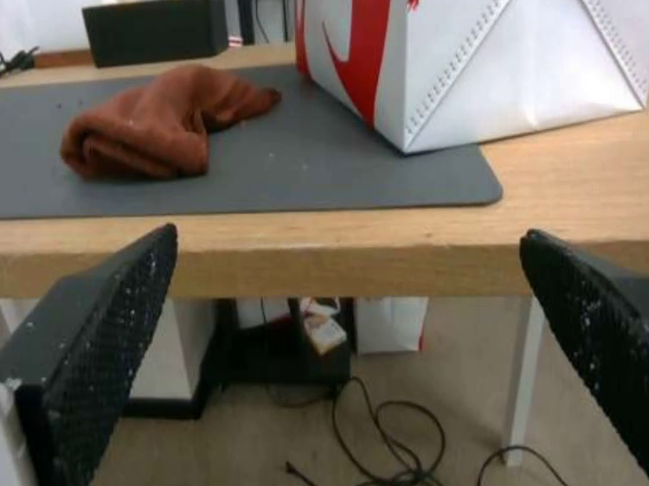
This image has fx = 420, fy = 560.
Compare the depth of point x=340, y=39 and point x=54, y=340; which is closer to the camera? point x=54, y=340
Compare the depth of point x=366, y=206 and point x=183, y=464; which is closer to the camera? point x=366, y=206
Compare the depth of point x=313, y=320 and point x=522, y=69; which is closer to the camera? point x=522, y=69
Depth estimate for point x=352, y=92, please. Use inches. 13.0 inches
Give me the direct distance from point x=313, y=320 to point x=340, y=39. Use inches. 38.1 inches
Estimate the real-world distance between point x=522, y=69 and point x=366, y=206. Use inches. 5.6 inches
